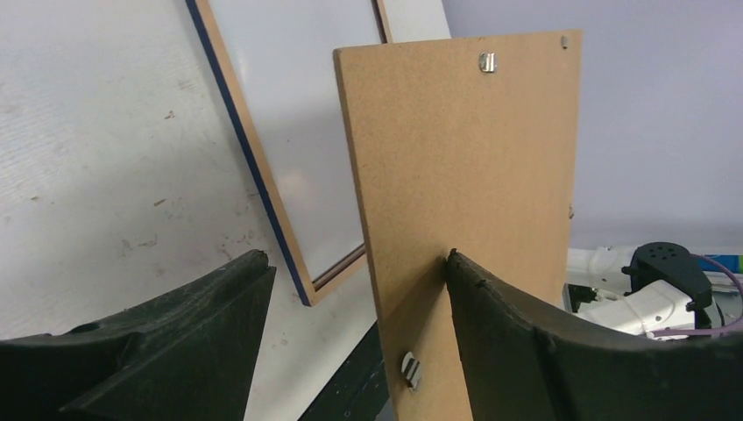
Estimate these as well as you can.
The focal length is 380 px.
What is the current distance between the fingertips and the dark blue strip seen at x=298, y=278?
0.373 metres

Distance, please: fingertips to the brown backing board seen at x=463, y=132.
0.066 metres

